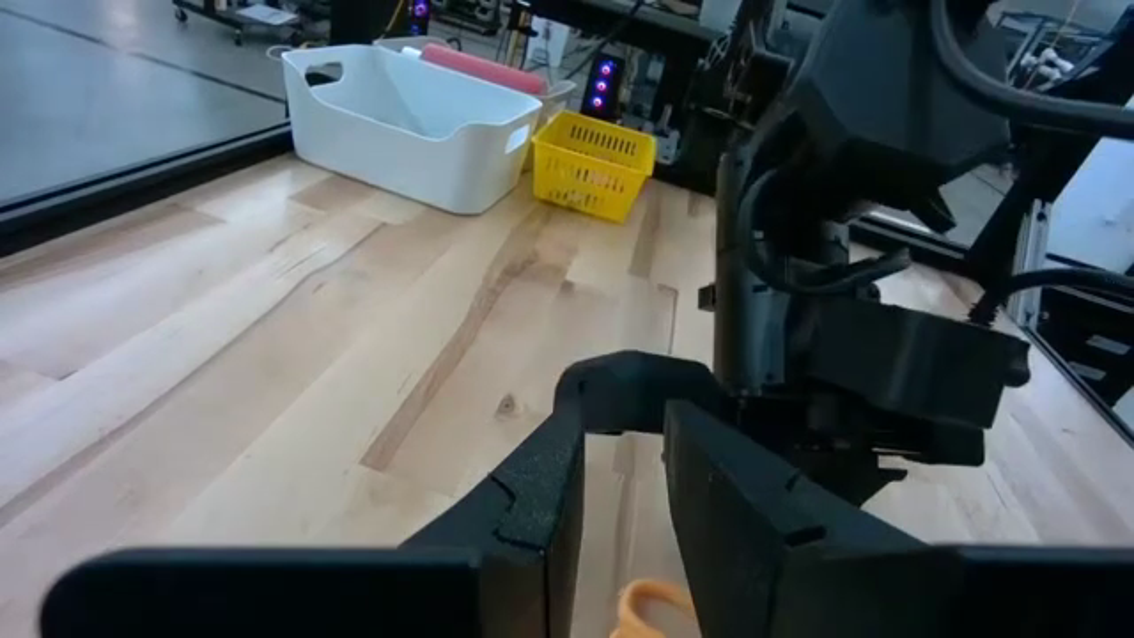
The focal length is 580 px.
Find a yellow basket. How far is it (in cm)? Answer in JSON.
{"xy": [599, 167], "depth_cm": 51.7}
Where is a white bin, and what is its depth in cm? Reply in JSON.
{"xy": [458, 147], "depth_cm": 44.3}
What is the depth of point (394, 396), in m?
0.292
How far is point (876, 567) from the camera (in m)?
0.044
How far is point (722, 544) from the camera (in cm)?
7.6
